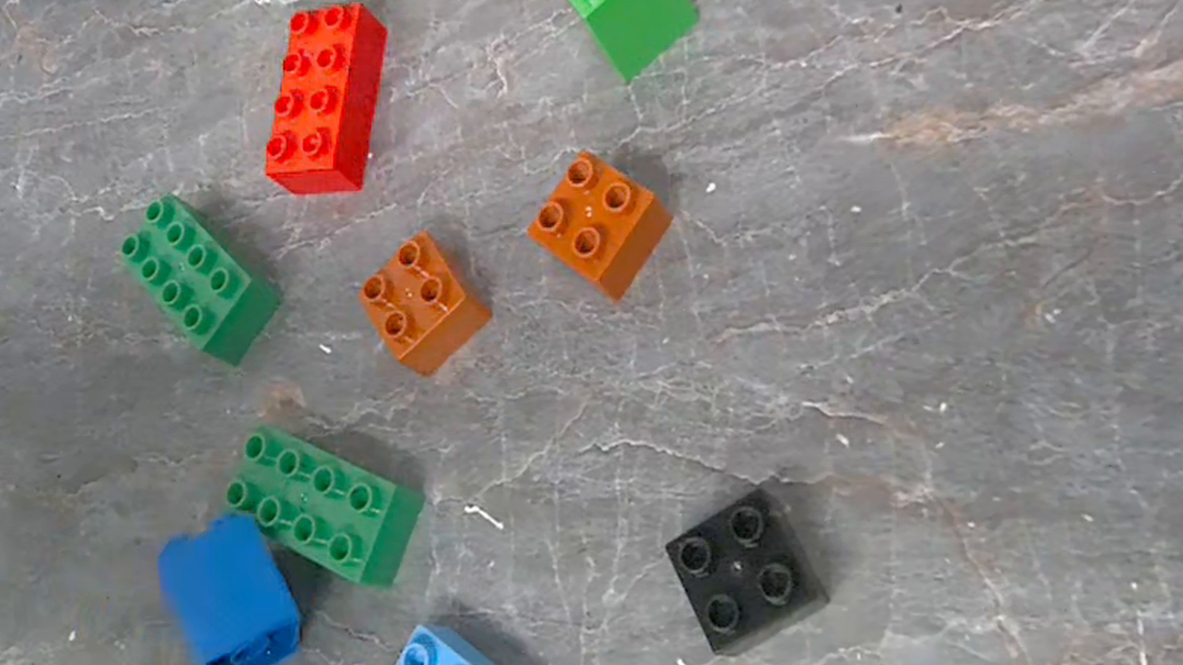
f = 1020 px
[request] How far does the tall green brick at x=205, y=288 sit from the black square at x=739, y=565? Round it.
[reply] around 9 in
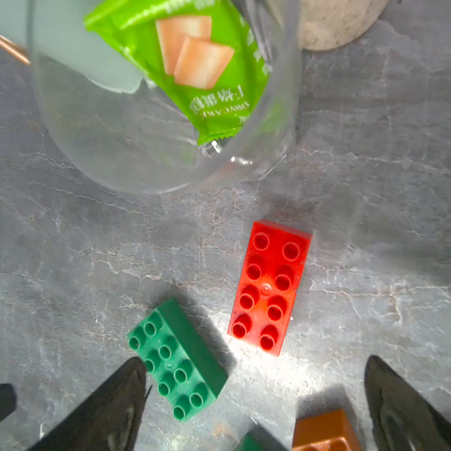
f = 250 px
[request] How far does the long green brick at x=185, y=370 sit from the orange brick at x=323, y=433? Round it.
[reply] around 3 in
